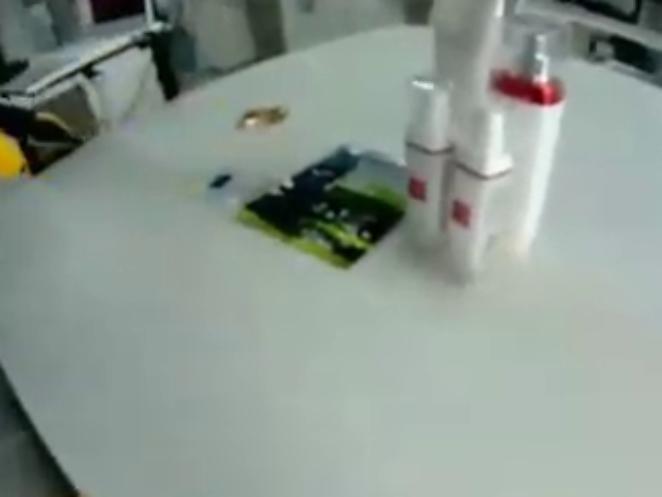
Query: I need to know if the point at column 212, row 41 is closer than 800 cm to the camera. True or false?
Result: true
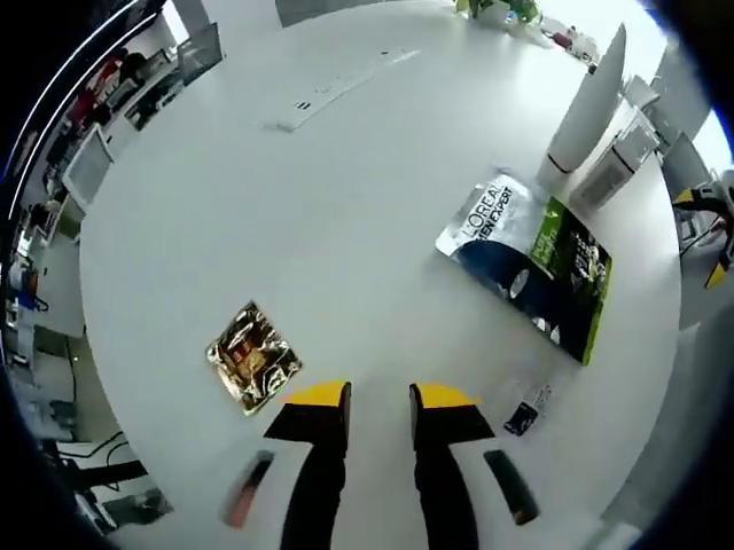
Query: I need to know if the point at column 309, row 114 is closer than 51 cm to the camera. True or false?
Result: true
